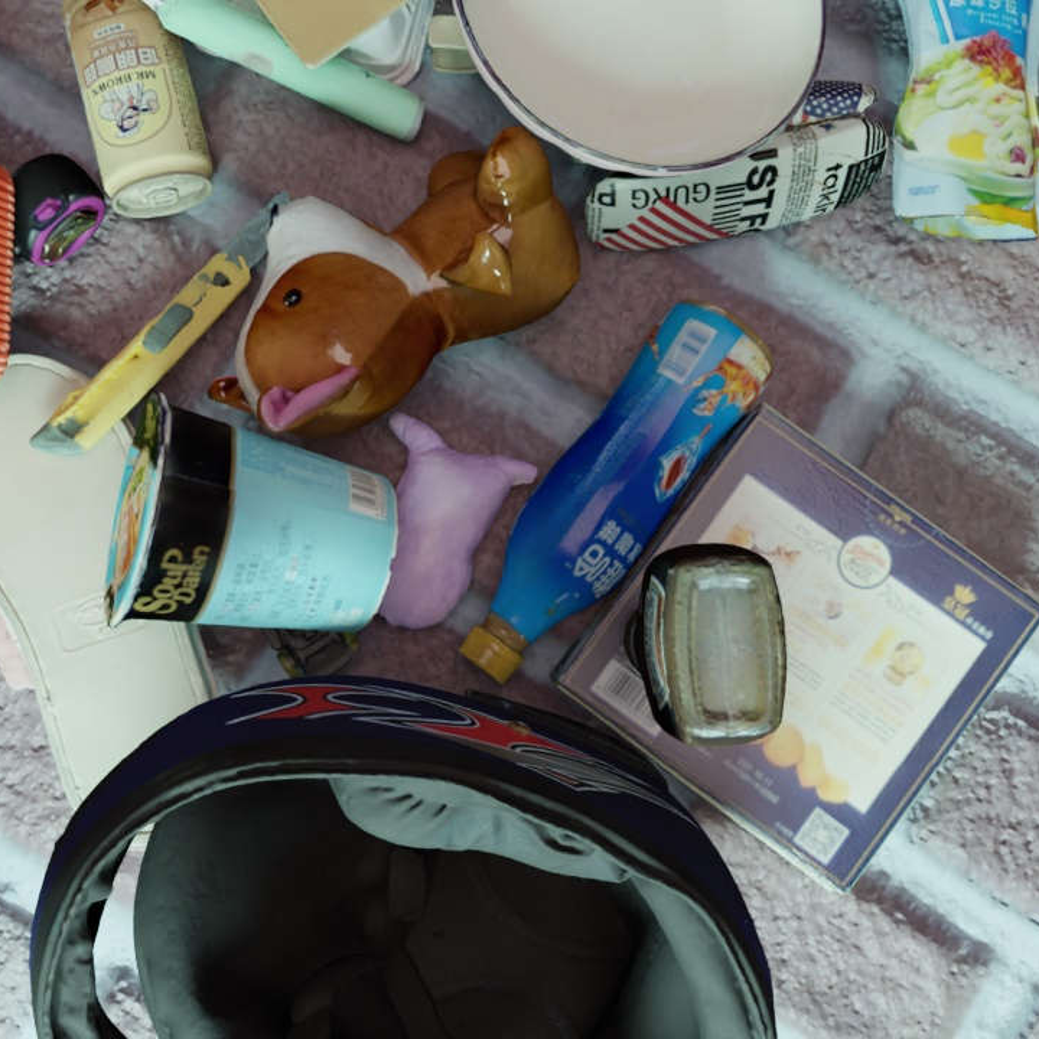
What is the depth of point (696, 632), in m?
0.546
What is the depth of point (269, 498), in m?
0.572
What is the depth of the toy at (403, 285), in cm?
66.0
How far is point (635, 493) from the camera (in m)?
0.651
